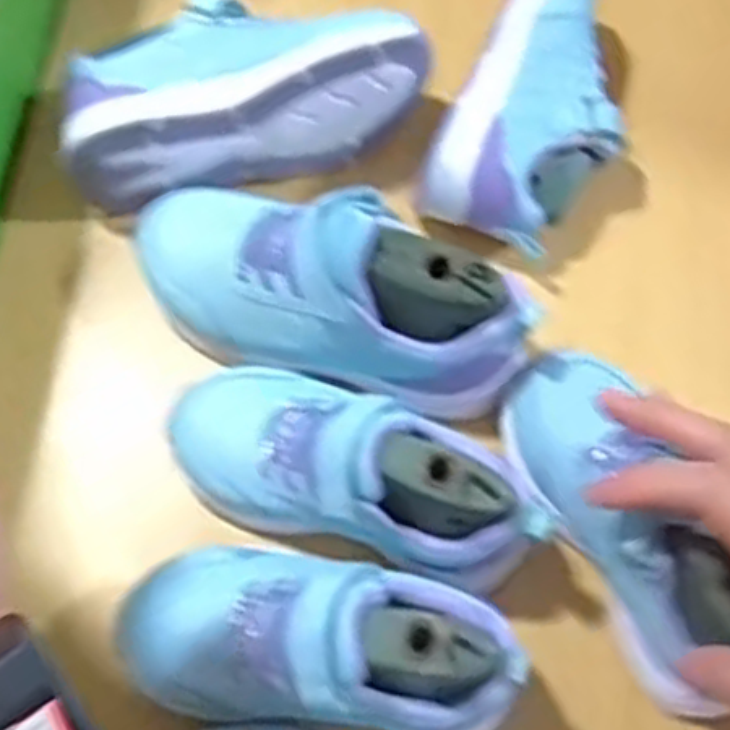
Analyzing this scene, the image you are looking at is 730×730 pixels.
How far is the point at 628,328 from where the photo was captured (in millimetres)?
530

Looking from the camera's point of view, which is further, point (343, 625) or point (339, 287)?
point (339, 287)

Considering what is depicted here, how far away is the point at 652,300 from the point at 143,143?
0.874ft

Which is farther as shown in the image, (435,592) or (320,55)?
(320,55)

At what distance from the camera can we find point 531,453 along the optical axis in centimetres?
48.1

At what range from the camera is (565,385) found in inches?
18.77

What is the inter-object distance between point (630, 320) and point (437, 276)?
133mm

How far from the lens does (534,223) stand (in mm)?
513

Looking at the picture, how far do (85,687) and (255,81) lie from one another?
288 millimetres

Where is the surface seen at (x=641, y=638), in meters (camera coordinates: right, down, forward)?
(0.118, 0.116, 0.463)

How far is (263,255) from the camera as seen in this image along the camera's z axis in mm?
478

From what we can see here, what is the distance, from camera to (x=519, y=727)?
46.7 cm

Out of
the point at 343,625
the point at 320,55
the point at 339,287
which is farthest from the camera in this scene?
the point at 320,55

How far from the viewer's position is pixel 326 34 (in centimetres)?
50.9

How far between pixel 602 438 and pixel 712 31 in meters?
0.276

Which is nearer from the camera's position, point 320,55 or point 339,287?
point 339,287

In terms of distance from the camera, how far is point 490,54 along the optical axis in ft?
1.710

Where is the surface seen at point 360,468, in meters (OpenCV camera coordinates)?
(-0.002, 0.040, 0.421)

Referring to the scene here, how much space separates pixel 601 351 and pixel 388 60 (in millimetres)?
179

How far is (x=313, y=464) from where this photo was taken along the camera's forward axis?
0.441 metres

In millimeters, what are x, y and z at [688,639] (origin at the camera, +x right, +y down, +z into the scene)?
(129, 108, 431)

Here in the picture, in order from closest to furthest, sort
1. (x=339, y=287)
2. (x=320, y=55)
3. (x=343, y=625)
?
(x=343, y=625)
(x=339, y=287)
(x=320, y=55)

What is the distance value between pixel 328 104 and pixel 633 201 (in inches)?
6.86
